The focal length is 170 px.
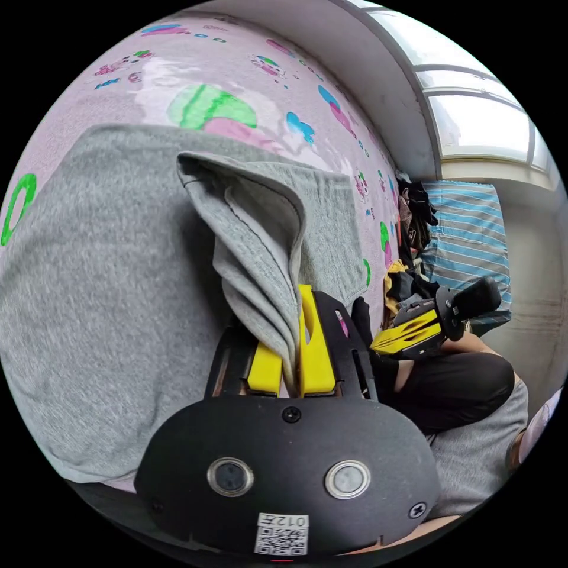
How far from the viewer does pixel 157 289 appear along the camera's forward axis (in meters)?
0.11

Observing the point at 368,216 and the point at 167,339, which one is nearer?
the point at 167,339

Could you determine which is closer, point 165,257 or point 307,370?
point 307,370

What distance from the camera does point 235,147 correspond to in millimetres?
140

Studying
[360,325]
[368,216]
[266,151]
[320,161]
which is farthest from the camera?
[368,216]

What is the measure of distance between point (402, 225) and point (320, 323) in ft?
3.15

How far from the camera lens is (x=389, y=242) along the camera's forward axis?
0.59 m

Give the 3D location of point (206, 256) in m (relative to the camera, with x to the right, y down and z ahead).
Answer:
(-0.071, -0.029, 0.138)

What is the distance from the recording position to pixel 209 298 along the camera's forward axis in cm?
14.1

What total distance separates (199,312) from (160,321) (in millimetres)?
35

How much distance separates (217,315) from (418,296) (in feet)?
2.35

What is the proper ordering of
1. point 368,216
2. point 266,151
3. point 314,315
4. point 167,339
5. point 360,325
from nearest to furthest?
1. point 314,315
2. point 167,339
3. point 266,151
4. point 360,325
5. point 368,216

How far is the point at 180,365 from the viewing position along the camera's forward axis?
12.1cm

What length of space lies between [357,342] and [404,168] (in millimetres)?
1644

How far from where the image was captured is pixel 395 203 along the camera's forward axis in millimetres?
764

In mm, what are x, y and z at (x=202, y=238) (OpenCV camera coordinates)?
(-74, -44, 134)

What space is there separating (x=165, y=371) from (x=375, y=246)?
557 mm

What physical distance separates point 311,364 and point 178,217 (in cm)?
14.7

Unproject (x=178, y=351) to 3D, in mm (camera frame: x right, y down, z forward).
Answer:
(-92, 54, 121)

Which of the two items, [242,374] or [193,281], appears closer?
[242,374]

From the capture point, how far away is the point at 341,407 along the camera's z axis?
47 millimetres

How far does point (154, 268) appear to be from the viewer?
107 mm

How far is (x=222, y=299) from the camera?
151 mm
